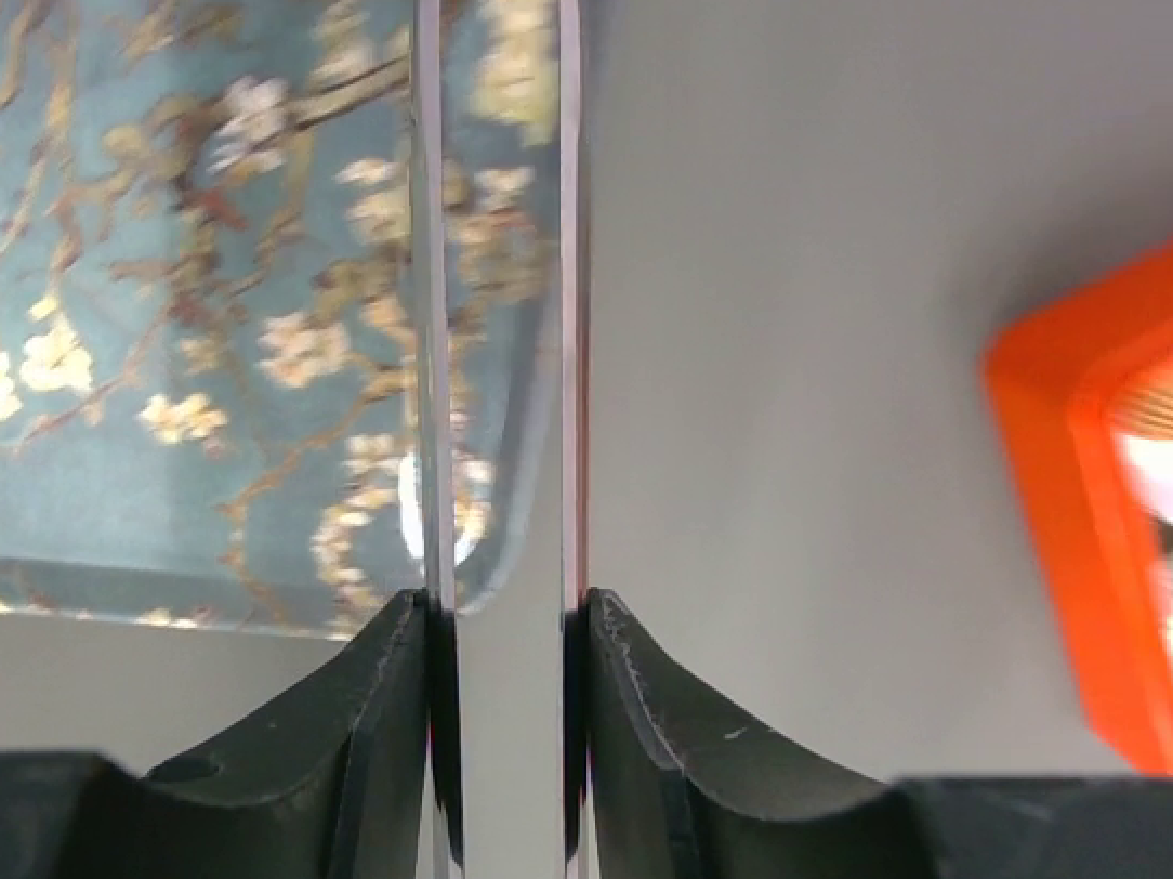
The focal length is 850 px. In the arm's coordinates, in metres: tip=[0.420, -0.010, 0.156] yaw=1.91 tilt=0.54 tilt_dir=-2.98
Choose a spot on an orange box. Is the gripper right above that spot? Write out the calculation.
Orange box: pixel (1065, 364)
Where the gripper would land: (469, 424)
Gap right in the image ≈ 0.177 m
Gap up in the image ≈ 0.021 m
Image right, in the arm's axes = (cos(yaw), sin(yaw)) = (cos(1.91), sin(1.91)) = (-0.333, 0.943)
Image up, in the arm's axes = (-sin(yaw), cos(yaw)) = (-0.943, -0.333)
Move = gap right × image right + gap up × image up = 0.177 × (-0.333, 0.943) + 0.021 × (-0.943, -0.333) = (-0.079, 0.160) m
Target = tip + move = (0.420, -0.010) + (-0.079, 0.160) = (0.341, 0.150) m
Distance to move = √((-0.079)² + 0.160²) = 0.178 m
Lined up (within 0.02 m)? 0.178 ≥ 0.02, so no
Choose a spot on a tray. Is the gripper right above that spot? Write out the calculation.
Tray: pixel (109, 338)
Where the gripper would land: (469, 424)
Gap right in the image ≈ -0.108 m
Gap up in the image ≈ 0.031 m
Image right, in the arm's axes = (cos(yaw), sin(yaw)) = (cos(1.91), sin(1.91)) = (-0.333, 0.943)
Image up, in the arm's axes = (-sin(yaw), cos(yaw)) = (-0.943, -0.333)
Move = gap right × image right + gap up × image up = -0.108 × (-0.333, 0.943) + 0.031 × (-0.943, -0.333) = (0.007, -0.112) m
Target = tip + move = (0.420, -0.010) + (0.007, -0.112) = (0.427, -0.122) m
Distance to move = √(0.007² + (-0.112)²) = 0.112 m
Lined up (within 0.02 m)? 0.112 ≥ 0.02, so no
